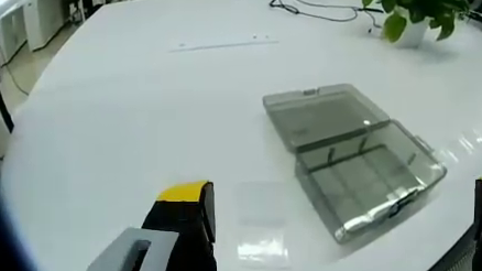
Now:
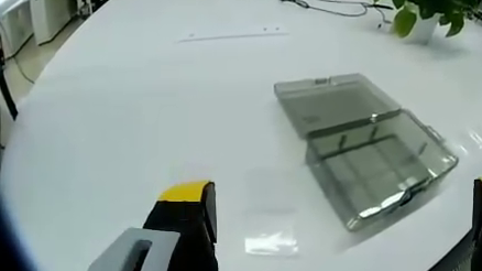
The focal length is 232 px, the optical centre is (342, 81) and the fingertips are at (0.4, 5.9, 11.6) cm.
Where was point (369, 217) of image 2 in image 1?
[357, 230]
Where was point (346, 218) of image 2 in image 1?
[334, 231]
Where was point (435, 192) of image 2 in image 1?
[424, 202]
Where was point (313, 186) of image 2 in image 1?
[302, 199]
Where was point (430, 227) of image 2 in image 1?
[419, 237]
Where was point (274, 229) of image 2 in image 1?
[265, 240]
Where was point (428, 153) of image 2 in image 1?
[417, 163]
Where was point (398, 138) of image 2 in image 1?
[388, 148]
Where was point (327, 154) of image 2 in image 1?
[316, 167]
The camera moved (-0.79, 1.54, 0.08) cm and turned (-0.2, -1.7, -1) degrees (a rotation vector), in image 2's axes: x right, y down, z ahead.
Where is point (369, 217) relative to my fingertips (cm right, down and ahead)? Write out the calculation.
Same point in image 1: (357, 230)
Lens distortion: too large to triangulate
Estimated depth ≈ 17.9 cm
Right of the camera ≈ 2.3 cm
Down from the camera ≈ 12.0 cm
From the fingertips = (right, down, depth) - fingertips = (2.3, 12.0, 17.9) - (0.4, 5.9, 11.6) = (1.9, 6.1, 6.3) cm
Between the fingers? no
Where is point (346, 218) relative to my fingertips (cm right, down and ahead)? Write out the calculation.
Same point in image 1: (334, 231)
Lens distortion: too large to triangulate
Estimated depth ≈ 21.6 cm
Right of the camera ≈ 0.4 cm
Down from the camera ≈ 14.6 cm
From the fingertips = (right, down, depth) - fingertips = (0.4, 14.6, 21.6) - (0.4, 5.9, 11.6) = (0.0, 8.7, 10.0) cm
Between the fingers? no
